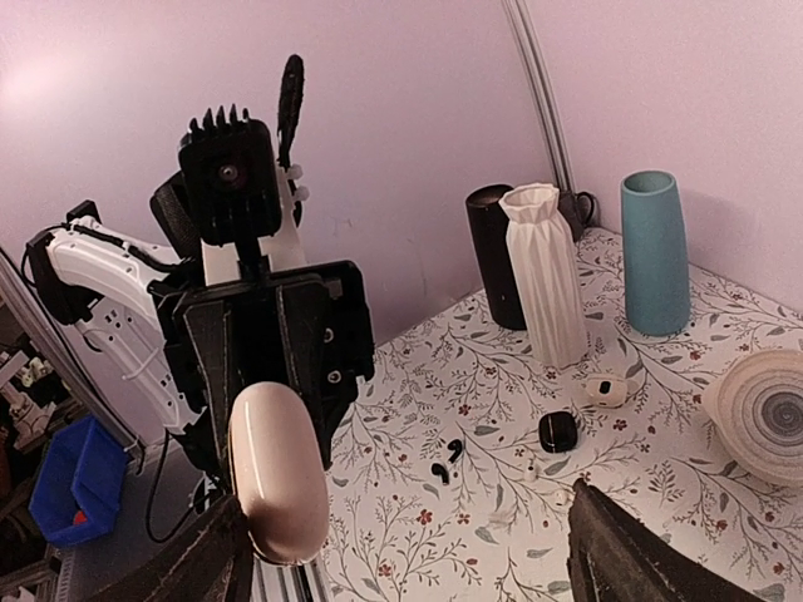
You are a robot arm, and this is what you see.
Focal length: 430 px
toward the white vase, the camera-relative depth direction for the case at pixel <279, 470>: farther
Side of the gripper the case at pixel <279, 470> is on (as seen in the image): left
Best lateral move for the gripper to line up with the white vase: right.
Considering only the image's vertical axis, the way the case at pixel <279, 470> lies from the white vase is down.
